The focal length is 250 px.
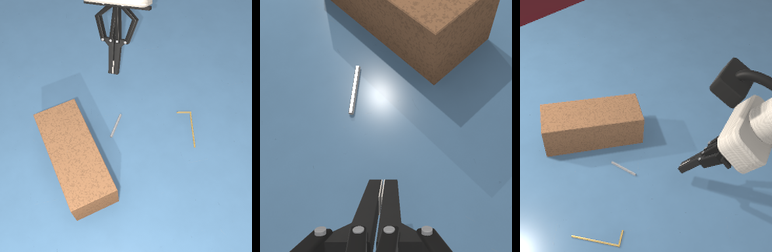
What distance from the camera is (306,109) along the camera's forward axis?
23.0cm

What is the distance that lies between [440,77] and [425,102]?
25 mm

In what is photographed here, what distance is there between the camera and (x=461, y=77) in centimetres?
22.0

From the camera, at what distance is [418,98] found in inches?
8.58

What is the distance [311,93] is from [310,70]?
2.7cm

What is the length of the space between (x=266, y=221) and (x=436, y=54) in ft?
0.58

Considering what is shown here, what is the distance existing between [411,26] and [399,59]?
0.06 metres

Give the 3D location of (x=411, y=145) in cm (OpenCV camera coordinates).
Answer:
(2.1, 1.5, 20.1)

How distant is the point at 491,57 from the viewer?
0.734 ft

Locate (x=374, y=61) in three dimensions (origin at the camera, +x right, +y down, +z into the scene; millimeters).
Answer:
(-11, -60, 241)

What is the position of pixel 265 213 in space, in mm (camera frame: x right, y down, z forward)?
(-90, 66, 197)

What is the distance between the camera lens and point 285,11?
11.33 inches

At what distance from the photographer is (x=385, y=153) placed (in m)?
0.20

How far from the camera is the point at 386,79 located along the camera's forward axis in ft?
0.76

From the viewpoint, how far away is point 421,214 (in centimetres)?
17.9

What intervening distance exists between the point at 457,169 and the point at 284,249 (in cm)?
13.7

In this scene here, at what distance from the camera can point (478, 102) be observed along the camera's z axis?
20.8 cm
